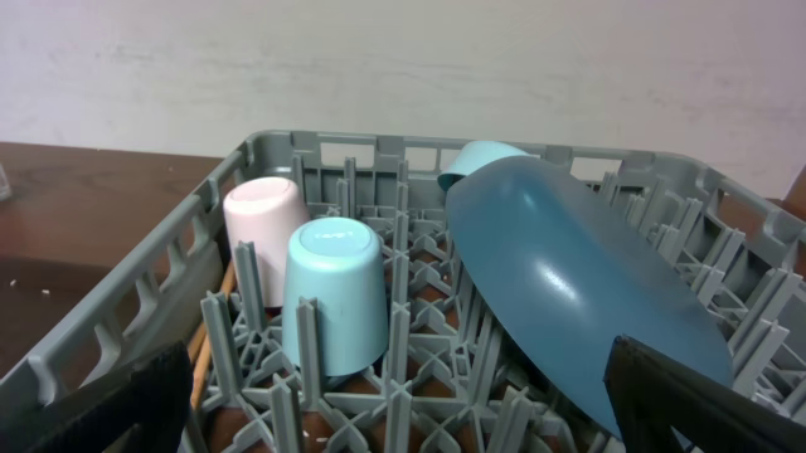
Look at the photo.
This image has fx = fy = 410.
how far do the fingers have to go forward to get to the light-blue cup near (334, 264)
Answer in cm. 13.0 cm
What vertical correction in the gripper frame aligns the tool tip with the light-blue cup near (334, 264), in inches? 1.8 in down
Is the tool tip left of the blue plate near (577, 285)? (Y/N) Y
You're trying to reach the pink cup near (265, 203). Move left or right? left
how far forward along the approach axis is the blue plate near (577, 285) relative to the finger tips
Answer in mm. 84 mm
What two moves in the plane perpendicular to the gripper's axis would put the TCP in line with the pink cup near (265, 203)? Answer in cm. 9.8 cm to the left, 3.7 cm down
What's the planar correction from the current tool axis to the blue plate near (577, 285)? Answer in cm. 7.9 cm to the right, 2.9 cm down
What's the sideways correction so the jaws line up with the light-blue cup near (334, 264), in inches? 1.5 in to the left
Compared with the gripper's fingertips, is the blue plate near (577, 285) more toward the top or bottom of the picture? top
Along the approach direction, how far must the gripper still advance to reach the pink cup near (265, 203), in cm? 20.1 cm
